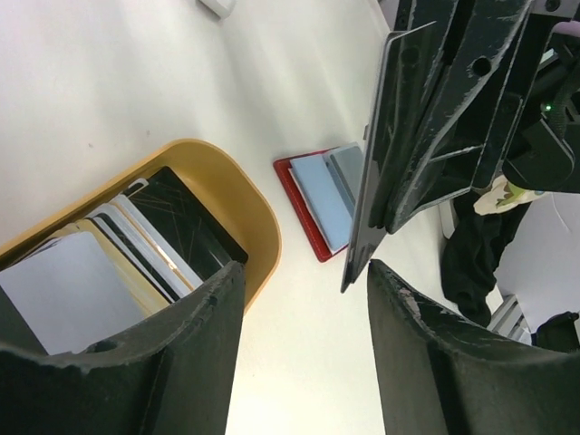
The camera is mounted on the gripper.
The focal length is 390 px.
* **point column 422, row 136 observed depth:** 6.3 in
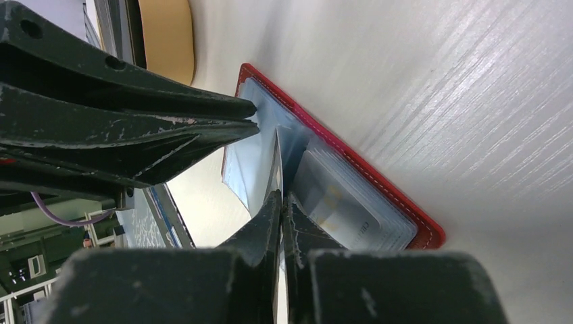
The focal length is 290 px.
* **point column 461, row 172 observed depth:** 4.1 in
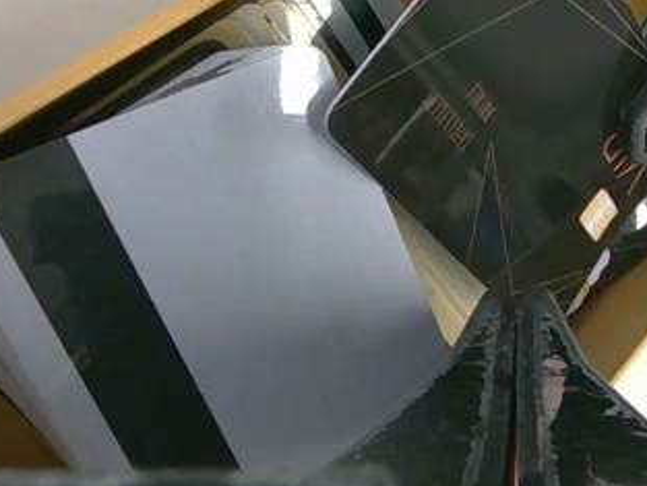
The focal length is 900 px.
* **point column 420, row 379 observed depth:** 5.7 in
